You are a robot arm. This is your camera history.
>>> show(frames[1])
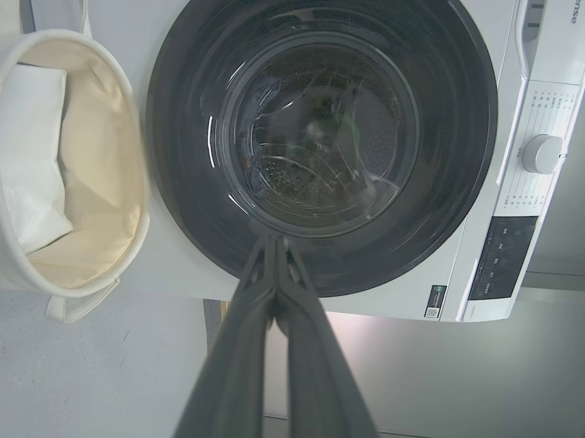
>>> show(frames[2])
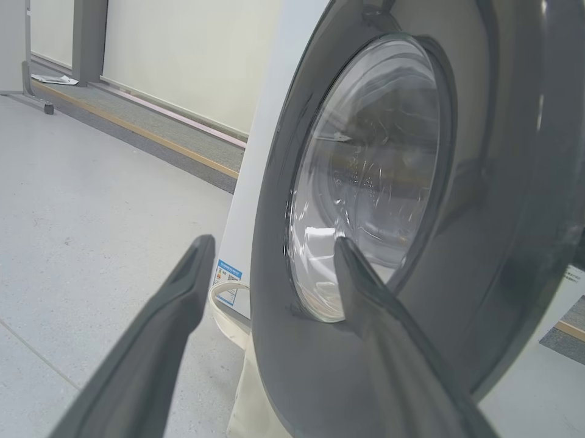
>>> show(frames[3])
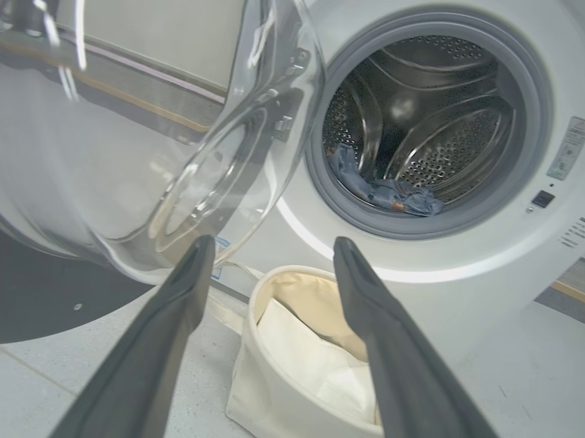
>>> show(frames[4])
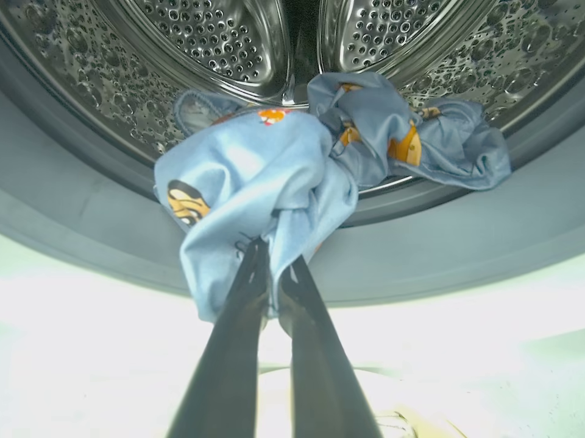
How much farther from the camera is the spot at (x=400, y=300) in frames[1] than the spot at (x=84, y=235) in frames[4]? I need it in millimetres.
340 mm
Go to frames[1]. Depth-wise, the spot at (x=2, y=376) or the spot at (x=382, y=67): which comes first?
the spot at (x=382, y=67)
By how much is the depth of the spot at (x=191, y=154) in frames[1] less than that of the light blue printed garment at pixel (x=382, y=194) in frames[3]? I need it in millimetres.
151 mm
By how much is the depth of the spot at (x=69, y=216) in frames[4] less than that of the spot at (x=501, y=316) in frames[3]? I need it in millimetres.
366 mm
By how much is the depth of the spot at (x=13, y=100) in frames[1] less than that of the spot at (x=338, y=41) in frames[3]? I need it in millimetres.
104 mm
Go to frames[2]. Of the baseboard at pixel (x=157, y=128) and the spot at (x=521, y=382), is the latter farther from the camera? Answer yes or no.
no
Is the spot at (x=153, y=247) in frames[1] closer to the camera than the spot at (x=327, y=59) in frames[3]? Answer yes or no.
no
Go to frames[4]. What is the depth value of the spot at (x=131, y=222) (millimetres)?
192 mm
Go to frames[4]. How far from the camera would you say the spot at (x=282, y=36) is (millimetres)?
372 mm
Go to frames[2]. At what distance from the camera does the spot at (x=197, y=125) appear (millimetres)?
1583 mm
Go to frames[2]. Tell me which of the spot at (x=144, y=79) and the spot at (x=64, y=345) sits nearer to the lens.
the spot at (x=64, y=345)
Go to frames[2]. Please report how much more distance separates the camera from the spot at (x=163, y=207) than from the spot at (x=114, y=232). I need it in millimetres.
212 mm
